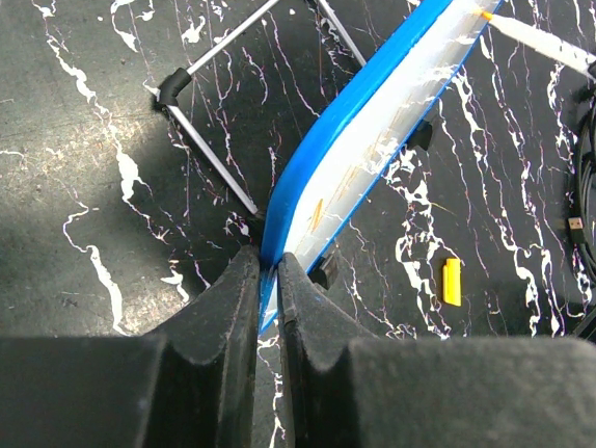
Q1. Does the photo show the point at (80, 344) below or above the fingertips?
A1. below

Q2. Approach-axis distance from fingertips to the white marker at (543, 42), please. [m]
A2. about 0.134 m

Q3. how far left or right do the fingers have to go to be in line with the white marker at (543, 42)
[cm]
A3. right: 14.5 cm

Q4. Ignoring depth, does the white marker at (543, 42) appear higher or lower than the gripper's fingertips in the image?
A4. higher

